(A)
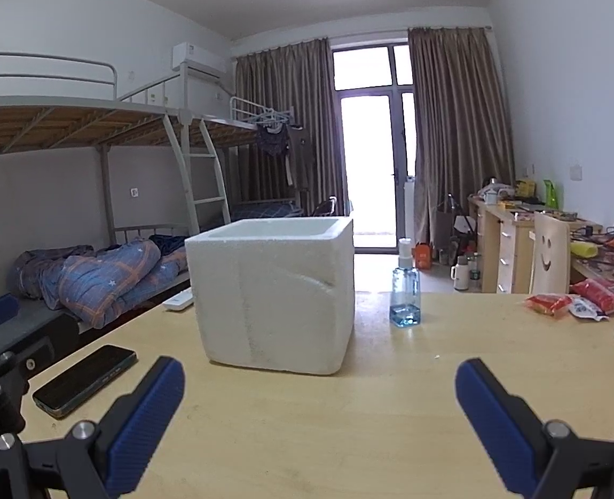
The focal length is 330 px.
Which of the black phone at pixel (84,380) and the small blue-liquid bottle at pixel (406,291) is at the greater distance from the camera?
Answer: Checking the black phone at pixel (84,380) against the small blue-liquid bottle at pixel (406,291), the farther from the camera turns out to be the small blue-liquid bottle.
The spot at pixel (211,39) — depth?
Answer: The distance from the camera to the spot at pixel (211,39) is 3.42 m.
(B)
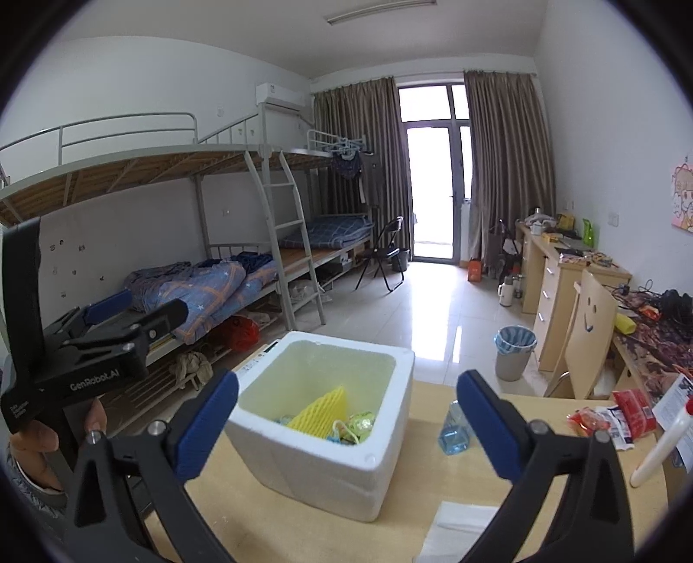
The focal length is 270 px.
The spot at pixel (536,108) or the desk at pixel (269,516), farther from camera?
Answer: As for the spot at pixel (536,108) and the desk at pixel (269,516), the farther away is the spot at pixel (536,108).
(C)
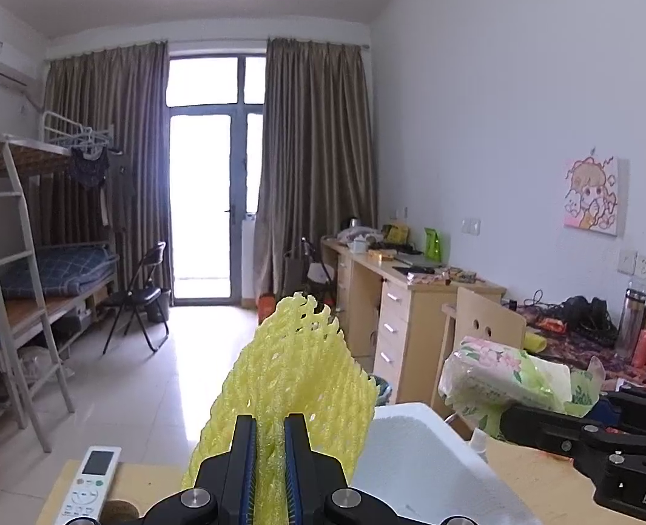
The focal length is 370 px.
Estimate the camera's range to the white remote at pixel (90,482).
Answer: The range from the camera to the white remote at pixel (90,482) is 0.31 m.
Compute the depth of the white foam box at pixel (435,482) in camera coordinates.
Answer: Looking through the camera, the white foam box at pixel (435,482) is about 0.24 m away.
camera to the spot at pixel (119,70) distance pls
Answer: From the viewpoint of this photo, the spot at pixel (119,70) is 2.92 m away.
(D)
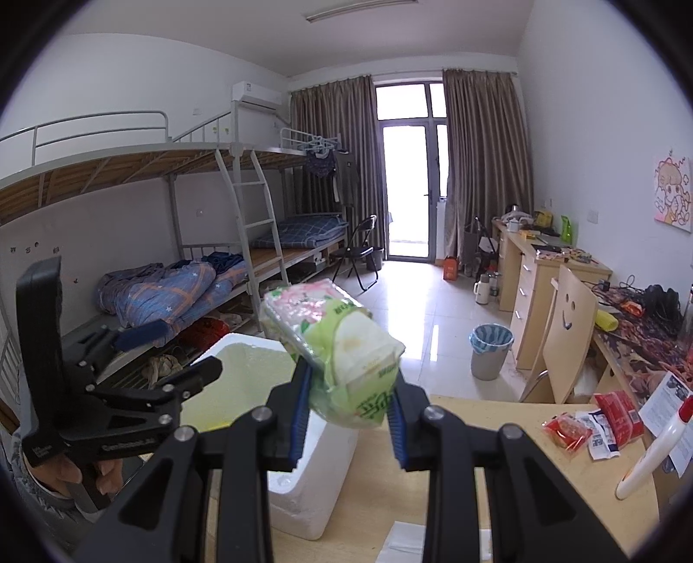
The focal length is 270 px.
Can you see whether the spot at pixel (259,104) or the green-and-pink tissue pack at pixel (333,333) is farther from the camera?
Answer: Checking the spot at pixel (259,104) against the green-and-pink tissue pack at pixel (333,333), the farther from the camera turns out to be the spot at pixel (259,104).
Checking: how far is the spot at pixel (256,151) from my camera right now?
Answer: The distance between the camera and the spot at pixel (256,151) comes out to 1.77 m.
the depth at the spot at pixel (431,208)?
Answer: The range from the camera to the spot at pixel (431,208) is 3.31 m.
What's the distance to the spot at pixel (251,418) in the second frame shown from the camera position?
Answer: The spot at pixel (251,418) in the second frame shown sits 0.22 m from the camera.
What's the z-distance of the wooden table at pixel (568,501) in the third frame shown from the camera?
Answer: The distance from the camera to the wooden table at pixel (568,501) in the third frame shown is 0.34 m.
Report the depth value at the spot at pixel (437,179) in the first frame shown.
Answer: Judging by eye, the spot at pixel (437,179) in the first frame shown is 3.31 m from the camera.
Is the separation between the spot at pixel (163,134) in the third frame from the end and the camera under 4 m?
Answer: yes
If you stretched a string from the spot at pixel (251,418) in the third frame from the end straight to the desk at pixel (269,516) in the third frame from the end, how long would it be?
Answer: Measured point to point, the spot at pixel (251,418) in the third frame from the end and the desk at pixel (269,516) in the third frame from the end are 0.17 m apart.
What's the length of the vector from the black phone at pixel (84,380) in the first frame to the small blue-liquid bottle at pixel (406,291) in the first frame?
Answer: In the real scene, the black phone at pixel (84,380) in the first frame and the small blue-liquid bottle at pixel (406,291) in the first frame are separated by 0.46 m, point to point.
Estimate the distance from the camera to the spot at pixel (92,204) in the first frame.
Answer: Along the camera's viewing axis, the spot at pixel (92,204) in the first frame is 2.22 m out.
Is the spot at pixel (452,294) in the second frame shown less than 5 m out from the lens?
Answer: yes
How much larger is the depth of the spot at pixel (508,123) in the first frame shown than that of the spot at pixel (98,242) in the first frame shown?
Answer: From the viewpoint, the spot at pixel (508,123) in the first frame shown is farther than the spot at pixel (98,242) in the first frame shown by approximately 0.61 m.
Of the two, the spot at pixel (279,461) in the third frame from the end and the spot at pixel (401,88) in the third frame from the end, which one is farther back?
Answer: Between the spot at pixel (279,461) in the third frame from the end and the spot at pixel (401,88) in the third frame from the end, the greater distance from the camera belongs to the spot at pixel (401,88) in the third frame from the end.
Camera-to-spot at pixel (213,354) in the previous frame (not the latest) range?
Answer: The distance between the lens and the spot at pixel (213,354) in the previous frame (not the latest) is 2.44 m.
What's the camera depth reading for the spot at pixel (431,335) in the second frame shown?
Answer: The spot at pixel (431,335) in the second frame shown appears at a camera distance of 1.94 m.
